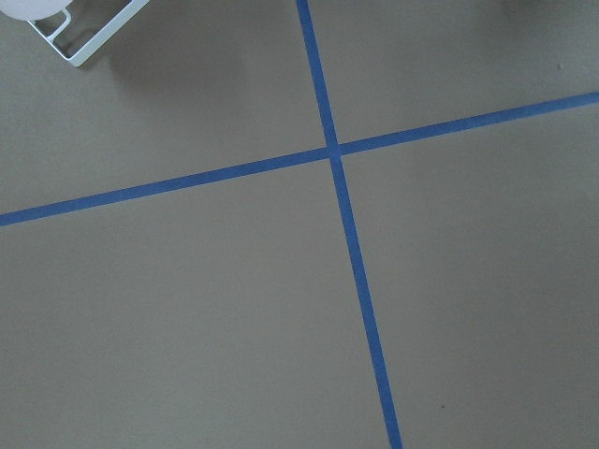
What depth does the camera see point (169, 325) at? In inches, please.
14.5 inches

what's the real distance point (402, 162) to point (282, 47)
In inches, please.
5.7 inches

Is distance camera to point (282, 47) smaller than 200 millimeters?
no

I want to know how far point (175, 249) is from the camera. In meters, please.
0.370 meters

